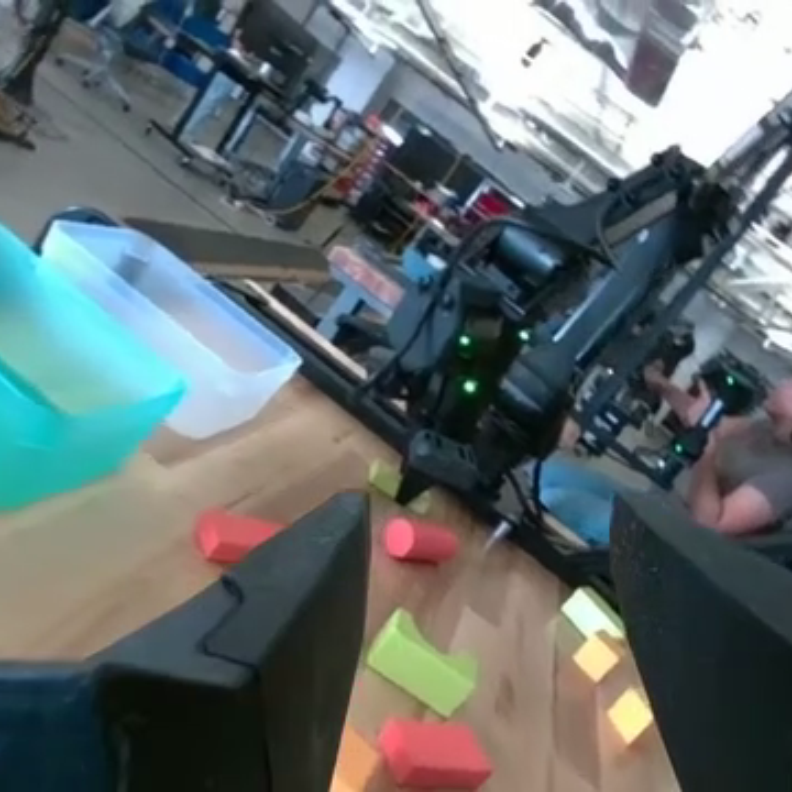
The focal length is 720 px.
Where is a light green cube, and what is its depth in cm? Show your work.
Pixel: (436, 674)
Endpoints: (378, 632), (469, 695)
Apparent size = √((469 - 378)² + (695 - 632)²) = 111 px
Actual size ≈ 6.5 cm
Depth = focal length · actual size / apparent size = 720 · 6.5 / 111 = 42.2 cm
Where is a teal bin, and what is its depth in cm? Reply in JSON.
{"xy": [5, 421], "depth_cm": 31.6}
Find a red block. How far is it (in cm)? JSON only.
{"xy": [436, 757], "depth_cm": 37.2}
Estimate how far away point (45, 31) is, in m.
3.892
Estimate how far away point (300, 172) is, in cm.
462.9
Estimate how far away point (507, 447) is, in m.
0.685
